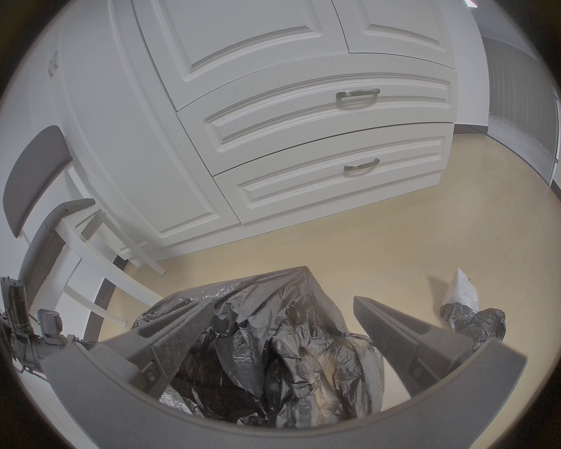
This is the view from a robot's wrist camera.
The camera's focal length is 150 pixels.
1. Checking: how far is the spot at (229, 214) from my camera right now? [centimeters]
46.7 centimeters
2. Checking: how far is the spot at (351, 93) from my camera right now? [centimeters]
24.9 centimeters
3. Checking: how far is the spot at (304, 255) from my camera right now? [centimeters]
43.7 centimeters
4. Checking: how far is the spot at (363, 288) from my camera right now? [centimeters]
31.5 centimeters
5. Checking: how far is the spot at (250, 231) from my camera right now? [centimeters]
53.4 centimeters
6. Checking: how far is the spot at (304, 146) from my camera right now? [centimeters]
34.0 centimeters
